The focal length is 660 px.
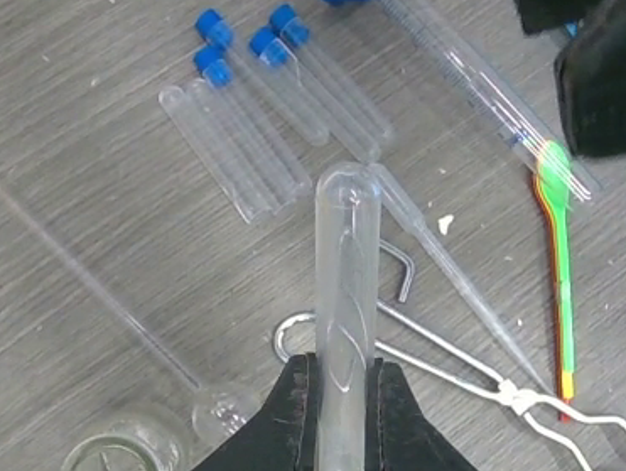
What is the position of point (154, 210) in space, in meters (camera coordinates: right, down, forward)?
(-0.075, -0.011, 0.322)

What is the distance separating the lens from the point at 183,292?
1.039 ft

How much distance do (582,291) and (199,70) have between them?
0.224 meters

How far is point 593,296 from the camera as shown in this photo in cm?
33.9

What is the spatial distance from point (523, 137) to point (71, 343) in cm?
24.7

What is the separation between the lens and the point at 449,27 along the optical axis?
0.356 metres

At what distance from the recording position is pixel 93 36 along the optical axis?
0.334 meters

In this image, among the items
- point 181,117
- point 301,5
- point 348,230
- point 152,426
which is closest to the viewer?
point 348,230

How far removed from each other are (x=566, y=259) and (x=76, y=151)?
246mm

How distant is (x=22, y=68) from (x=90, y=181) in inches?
2.47

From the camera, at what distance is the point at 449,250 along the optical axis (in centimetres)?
33.4

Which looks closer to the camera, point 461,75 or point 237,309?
point 237,309

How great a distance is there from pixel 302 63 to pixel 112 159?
0.342 ft

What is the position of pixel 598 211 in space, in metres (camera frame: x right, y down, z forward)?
(0.152, -0.013, 0.347)

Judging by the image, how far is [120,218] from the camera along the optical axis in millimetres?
320

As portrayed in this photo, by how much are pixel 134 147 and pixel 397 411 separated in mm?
250

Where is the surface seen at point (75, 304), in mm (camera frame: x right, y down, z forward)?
(-110, 32, 311)

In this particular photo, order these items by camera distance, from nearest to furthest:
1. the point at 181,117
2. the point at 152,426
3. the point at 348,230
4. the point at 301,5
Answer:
the point at 348,230 < the point at 152,426 < the point at 181,117 < the point at 301,5

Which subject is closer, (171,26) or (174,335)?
(174,335)

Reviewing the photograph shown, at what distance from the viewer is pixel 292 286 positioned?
0.323m

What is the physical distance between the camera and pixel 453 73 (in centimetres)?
35.1

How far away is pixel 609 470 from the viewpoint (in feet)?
1.059

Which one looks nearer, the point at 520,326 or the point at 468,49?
the point at 520,326
